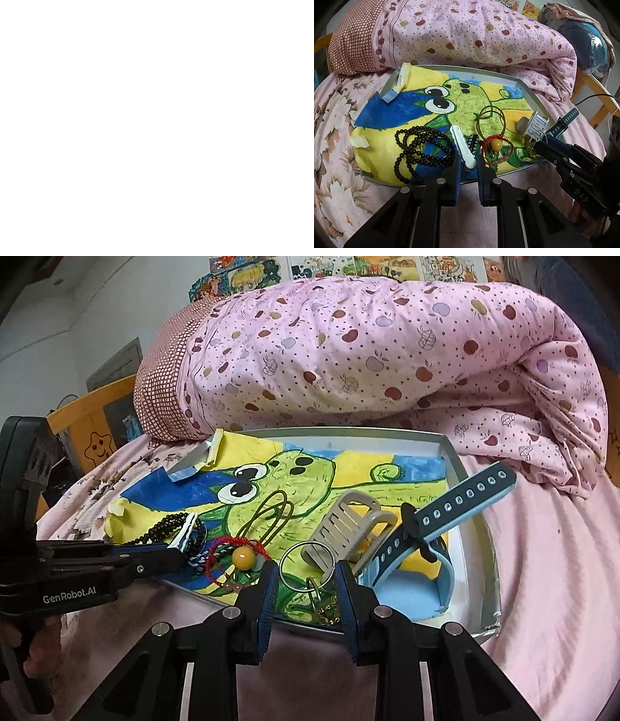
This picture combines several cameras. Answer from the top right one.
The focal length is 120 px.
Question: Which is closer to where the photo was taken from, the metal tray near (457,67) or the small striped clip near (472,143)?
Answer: the small striped clip

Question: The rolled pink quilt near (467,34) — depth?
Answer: ~7.4 inches

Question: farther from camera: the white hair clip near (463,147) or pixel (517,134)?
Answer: pixel (517,134)

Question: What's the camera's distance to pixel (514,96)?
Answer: ~11.6 inches

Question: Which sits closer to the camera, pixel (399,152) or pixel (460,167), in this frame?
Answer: pixel (460,167)

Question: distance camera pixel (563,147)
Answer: ~5.1 inches

